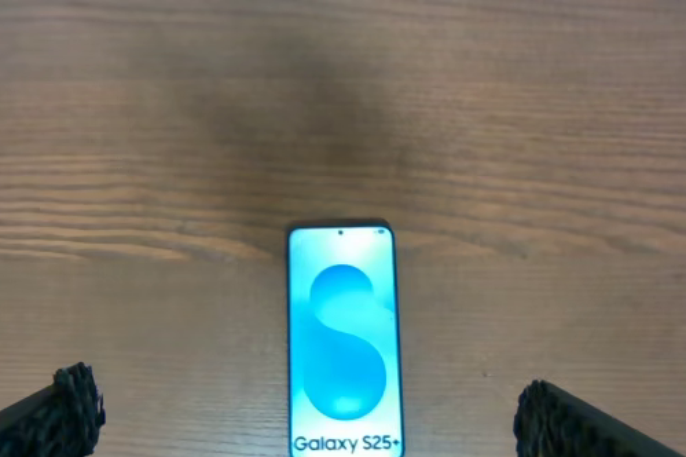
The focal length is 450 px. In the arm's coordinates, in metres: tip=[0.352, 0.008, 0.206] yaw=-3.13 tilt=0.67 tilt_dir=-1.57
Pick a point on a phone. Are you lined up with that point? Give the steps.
Phone: at (345, 357)
Where the gripper would land if it went straight down: (304, 364)
Error right in the picture ≈ 0.028 m
Error up in the picture ≈ 0.005 m
Picture right, in the arm's axes = (cos(yaw), sin(yaw)) = (cos(-3.13), sin(-3.13)) = (-1.000, -0.012)
Picture up, in the arm's axes = (-sin(yaw), cos(yaw)) = (0.012, -1.000)
Move = error right × picture right + error up × picture up = 0.028 × (-1.000, -0.012) + 0.005 × (0.012, -1.000) = (-0.028, -0.005) m
Goal = tip + move = (0.352, 0.008) + (-0.028, -0.005) = (0.324, 0.003) m
Distance to move = √((-0.028)² + (-0.005)²) = 0.028 m
Lined up (within 0.02 m)? 0.028 ≥ 0.02, so no
